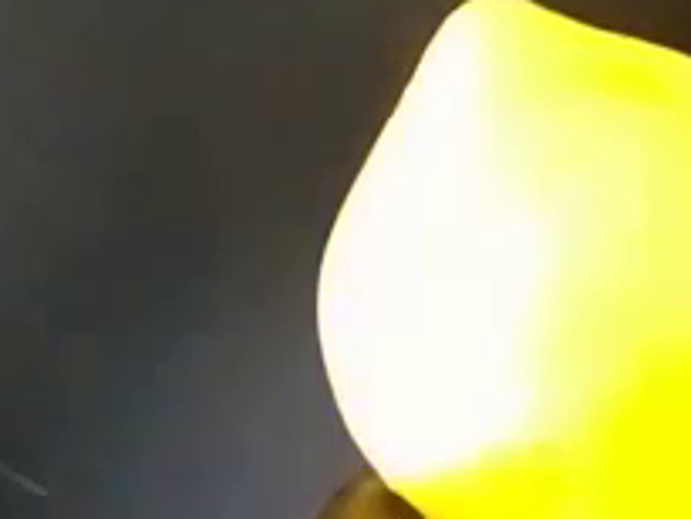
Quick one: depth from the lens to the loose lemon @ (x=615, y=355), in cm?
7.7

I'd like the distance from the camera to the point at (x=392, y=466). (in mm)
90

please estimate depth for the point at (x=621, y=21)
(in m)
0.117

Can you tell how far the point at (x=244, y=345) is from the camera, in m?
0.135

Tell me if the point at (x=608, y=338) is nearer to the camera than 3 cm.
Nope

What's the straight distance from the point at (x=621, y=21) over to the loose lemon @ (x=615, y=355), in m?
0.053

